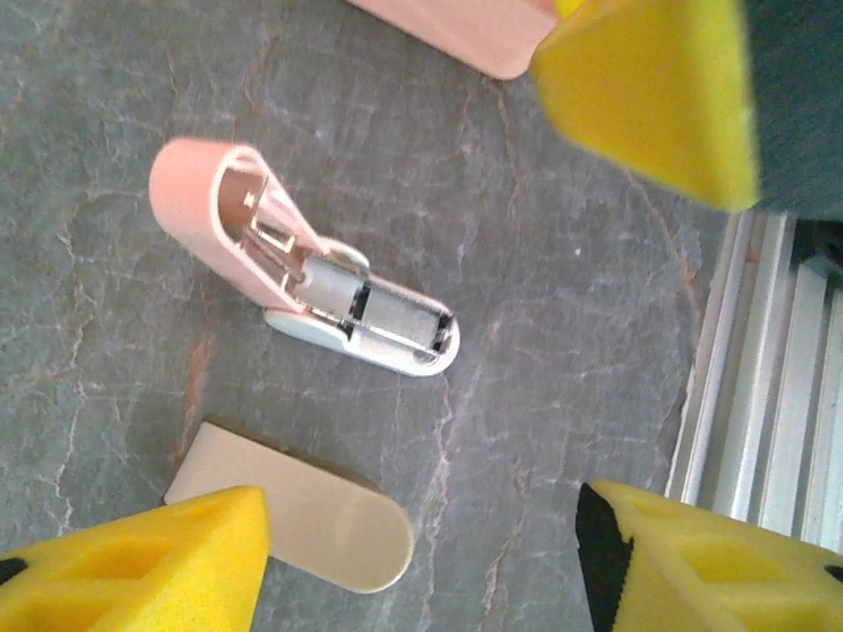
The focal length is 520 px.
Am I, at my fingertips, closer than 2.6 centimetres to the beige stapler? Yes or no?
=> no
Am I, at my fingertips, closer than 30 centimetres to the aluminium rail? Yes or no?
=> yes
